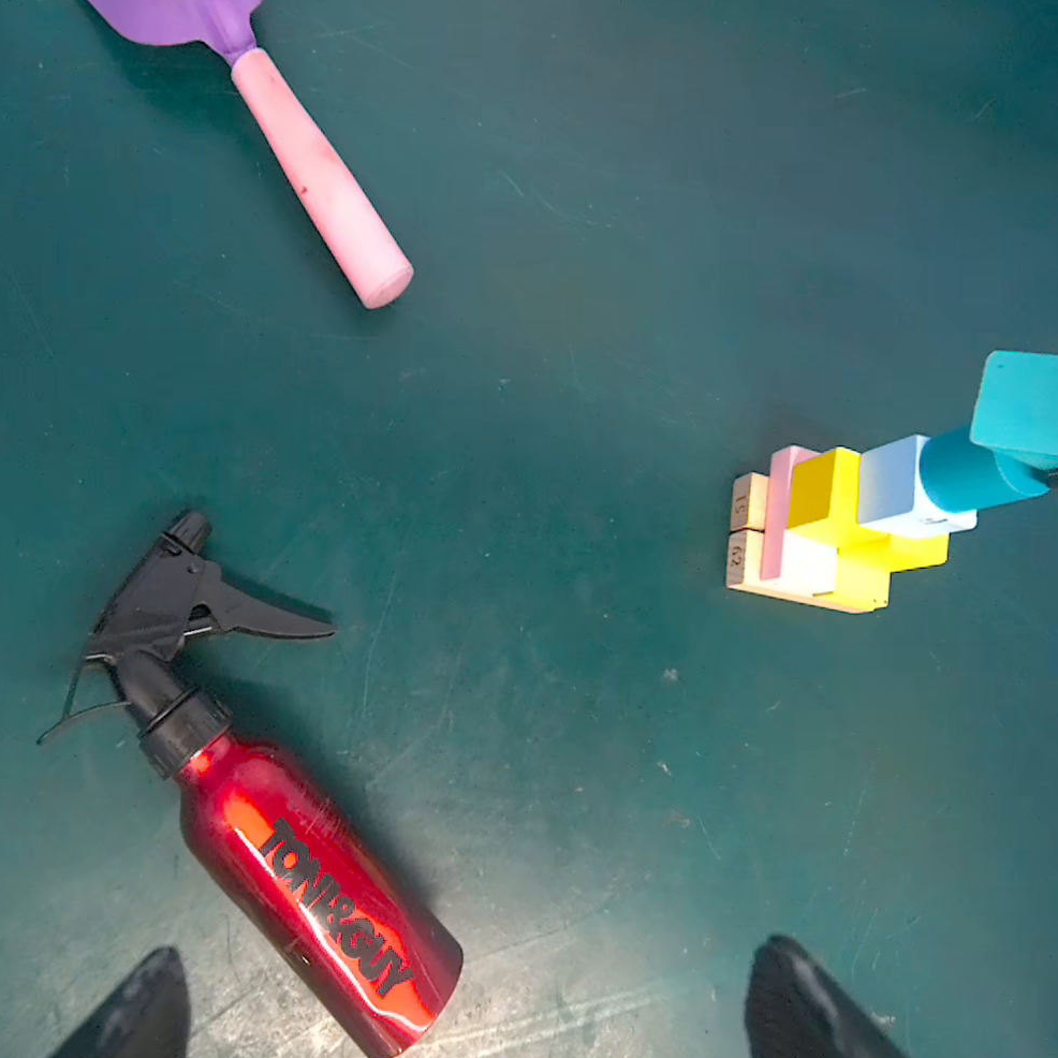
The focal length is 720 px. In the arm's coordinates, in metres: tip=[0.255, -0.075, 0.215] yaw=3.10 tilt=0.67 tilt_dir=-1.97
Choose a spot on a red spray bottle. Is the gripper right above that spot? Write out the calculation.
Red spray bottle: pixel (312, 879)
Going straight down, the gripper lands at: (330, 799)
Error right in the image ≈ -0.006 m
Error up in the image ≈ -0.022 m
Image right, in the arm's axes = (cos(yaw), sin(yaw)) = (cos(3.10), sin(3.10)) = (-0.999, 0.042)
Image up, in the arm's axes = (-sin(yaw), cos(yaw)) = (-0.042, -0.999)
Move = error right × image right + error up × image up = -0.006 × (-0.999, 0.042) + (-0.022) × (-0.042, -0.999) = (0.007, 0.022) m
New position = tip + move = (0.255, -0.075) + (0.007, 0.022) = (0.262, -0.053) m
Length of the move = √(0.007² + 0.022²) = 0.023 m
Lined up (within 0.02 m)? 0.023 ≥ 0.02, so no
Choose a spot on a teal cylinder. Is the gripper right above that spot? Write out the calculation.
Teal cylinder: pixel (972, 476)
Going straight down, the gripper lands at: (330, 799)
Error right in the image ≈ 0.218 m
Error up in the image ≈ 0.105 m
Image right, in the arm's axes = (cos(yaw), sin(yaw)) = (cos(3.10), sin(3.10)) = (-0.999, 0.042)
Image up, in the arm's axes = (-sin(yaw), cos(yaw)) = (-0.042, -0.999)
Move = error right × image right + error up × image up = 0.218 × (-0.999, 0.042) + 0.105 × (-0.042, -0.999) = (-0.222, -0.096) m
New position = tip + move = (0.255, -0.075) + (-0.222, -0.096) = (0.033, -0.171) m
Length of the move = √((-0.222)² + (-0.096)²) = 0.242 m
Lined up (within 0.02 m)? 0.242 ≥ 0.02, so no
